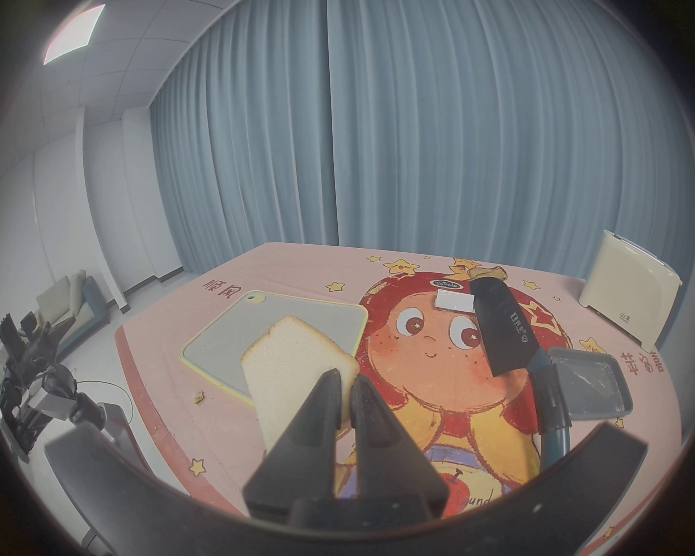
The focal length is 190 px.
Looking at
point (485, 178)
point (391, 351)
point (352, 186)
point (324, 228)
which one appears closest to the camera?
point (391, 351)

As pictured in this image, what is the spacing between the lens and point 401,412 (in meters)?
0.154

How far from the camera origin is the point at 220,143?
3.805 feet

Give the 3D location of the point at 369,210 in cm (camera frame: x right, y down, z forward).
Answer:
(11.9, -36.4, 98.0)

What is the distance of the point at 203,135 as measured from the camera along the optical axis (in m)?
1.187

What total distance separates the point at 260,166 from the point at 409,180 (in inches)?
40.78

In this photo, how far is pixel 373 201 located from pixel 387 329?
2.737 feet

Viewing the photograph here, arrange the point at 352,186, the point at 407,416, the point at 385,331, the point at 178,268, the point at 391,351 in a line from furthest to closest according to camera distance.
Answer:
the point at 178,268
the point at 352,186
the point at 385,331
the point at 391,351
the point at 407,416

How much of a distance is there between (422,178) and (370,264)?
0.630 meters

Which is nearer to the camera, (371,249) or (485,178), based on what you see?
(371,249)

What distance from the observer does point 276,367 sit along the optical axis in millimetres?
97

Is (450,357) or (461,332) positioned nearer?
(450,357)

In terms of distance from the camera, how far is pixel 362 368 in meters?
0.205

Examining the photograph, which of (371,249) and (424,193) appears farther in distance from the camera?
(424,193)

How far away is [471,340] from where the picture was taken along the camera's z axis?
221mm

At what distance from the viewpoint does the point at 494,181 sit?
0.652 meters

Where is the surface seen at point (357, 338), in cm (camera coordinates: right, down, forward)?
(1.3, 8.1, 24.2)

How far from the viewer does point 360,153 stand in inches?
34.05

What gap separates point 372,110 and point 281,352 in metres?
1.054

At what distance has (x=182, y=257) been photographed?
2.372m

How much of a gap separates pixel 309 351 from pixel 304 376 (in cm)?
1.4

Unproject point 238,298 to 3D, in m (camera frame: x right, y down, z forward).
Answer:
(-0.224, 0.043, 0.353)

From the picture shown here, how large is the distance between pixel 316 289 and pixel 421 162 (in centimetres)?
79.4
